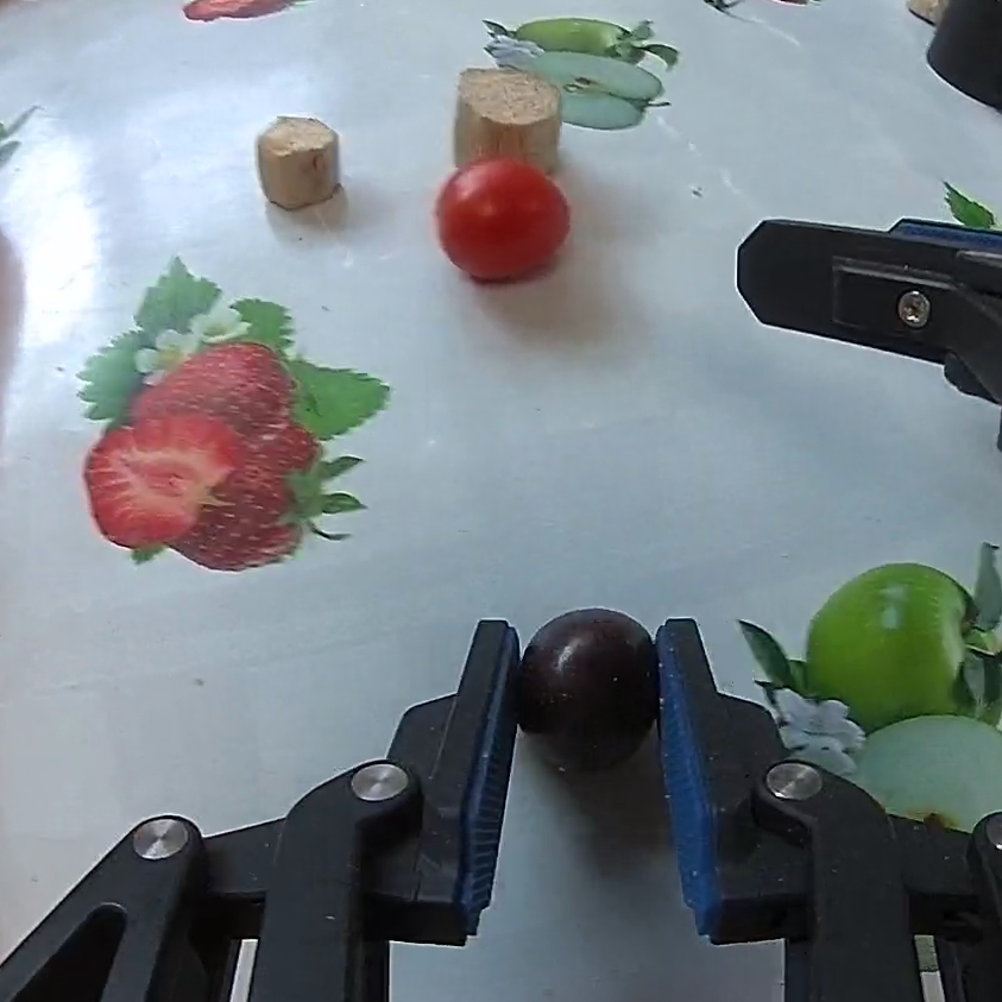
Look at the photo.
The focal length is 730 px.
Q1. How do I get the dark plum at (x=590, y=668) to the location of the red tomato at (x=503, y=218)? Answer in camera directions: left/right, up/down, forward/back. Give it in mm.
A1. left: 20mm / up: 90mm / forward: 58mm

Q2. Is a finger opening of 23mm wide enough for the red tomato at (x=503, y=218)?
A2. nope

